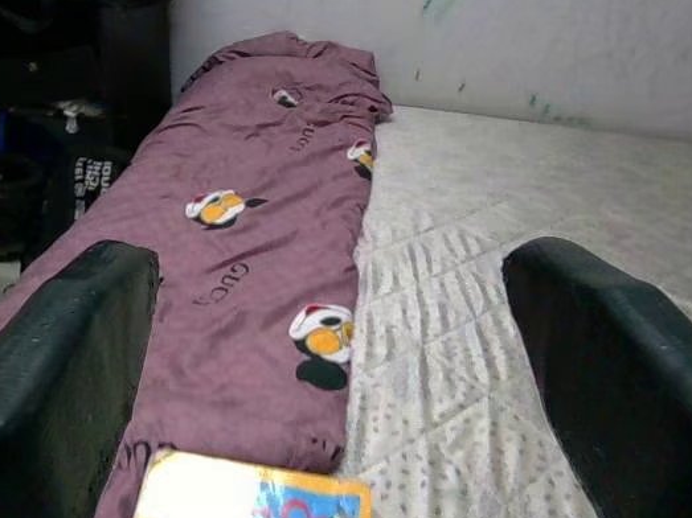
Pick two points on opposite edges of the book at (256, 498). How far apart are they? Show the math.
Actual size ≈ 18.4 cm
Edge pixels: (139, 498), (371, 498)
Size in the image = 371 - 139 = 232 px
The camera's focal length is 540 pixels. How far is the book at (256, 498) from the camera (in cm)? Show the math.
Depth = focal length × actual size / size in the image = 540 × 18.4 / 232 = 42.8 cm
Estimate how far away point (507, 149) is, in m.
1.22
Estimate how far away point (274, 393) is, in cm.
54.1
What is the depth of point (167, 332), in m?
0.61
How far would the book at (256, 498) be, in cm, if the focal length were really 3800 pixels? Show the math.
Depth = focal length × actual size / size in the image = 3800 × 18.4 / 232 = 301.4 cm
